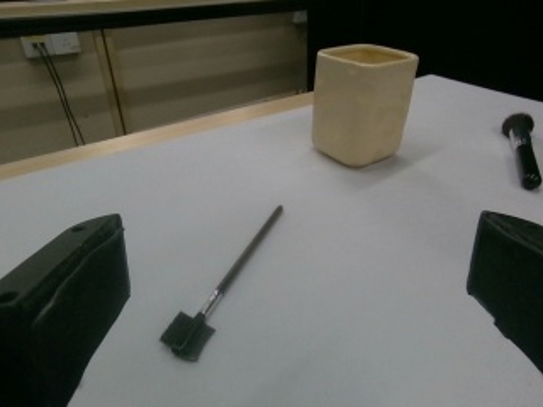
How far is the point at x=275, y=331 from where the picture was taken?
Answer: Around 22.5 cm
camera to the point at x=406, y=209 distance pls
Answer: Around 33.7 cm
Need depth of the thick black powder brush located at x=521, y=151 from the camera.
Answer: Around 40.6 cm
Is the point at x=27, y=156 nearer the camera than the thin black flat brush located at x=229, y=280 is? True or false?
Answer: False
